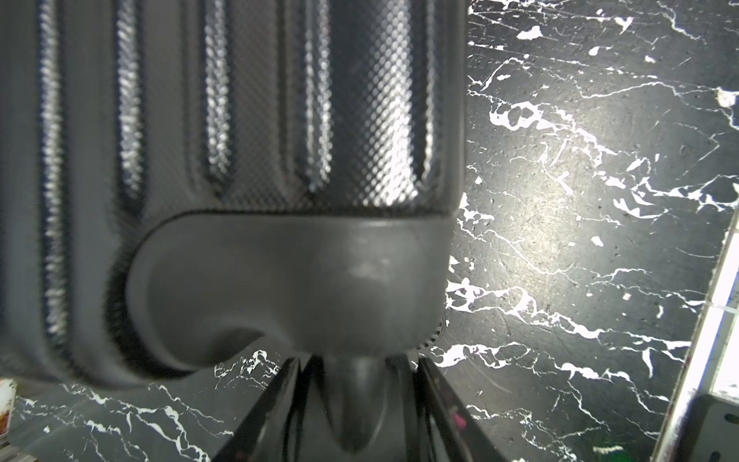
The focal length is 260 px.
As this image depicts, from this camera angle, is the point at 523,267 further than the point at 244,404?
No

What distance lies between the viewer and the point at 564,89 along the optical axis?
0.754 ft

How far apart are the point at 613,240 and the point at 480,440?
25.5 cm

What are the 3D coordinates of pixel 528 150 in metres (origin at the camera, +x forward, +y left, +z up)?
(0.235, -0.151, 0.064)

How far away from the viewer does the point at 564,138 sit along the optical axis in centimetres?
23.0

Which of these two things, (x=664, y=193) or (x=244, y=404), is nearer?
(x=664, y=193)

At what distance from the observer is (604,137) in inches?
8.85

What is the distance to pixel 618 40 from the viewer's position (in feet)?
0.729

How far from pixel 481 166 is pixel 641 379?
0.218 m

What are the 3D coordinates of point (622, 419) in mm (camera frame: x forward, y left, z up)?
(224, -226, -158)

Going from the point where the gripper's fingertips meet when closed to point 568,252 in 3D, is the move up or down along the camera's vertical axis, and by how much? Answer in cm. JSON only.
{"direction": "up", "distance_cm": 2.8}

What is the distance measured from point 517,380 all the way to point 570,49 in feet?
0.927

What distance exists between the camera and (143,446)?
0.314 metres

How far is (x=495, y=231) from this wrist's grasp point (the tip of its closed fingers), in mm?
196

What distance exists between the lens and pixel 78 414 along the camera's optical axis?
0.330 m

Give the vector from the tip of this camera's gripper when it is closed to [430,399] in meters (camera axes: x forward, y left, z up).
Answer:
(-0.020, -0.020, 0.003)

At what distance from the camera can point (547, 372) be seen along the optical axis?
23.4 centimetres

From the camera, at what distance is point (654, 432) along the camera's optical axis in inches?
8.67

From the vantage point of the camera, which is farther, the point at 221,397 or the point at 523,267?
the point at 221,397

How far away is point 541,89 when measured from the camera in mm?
233

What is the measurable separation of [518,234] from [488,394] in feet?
0.467

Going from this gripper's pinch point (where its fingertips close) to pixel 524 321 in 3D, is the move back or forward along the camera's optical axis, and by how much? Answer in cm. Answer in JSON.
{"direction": "forward", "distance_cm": 14.1}

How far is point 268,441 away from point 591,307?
11.02 inches

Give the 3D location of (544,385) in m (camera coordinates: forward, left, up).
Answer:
(0.234, -0.165, -0.136)

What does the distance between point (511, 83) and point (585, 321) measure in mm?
210
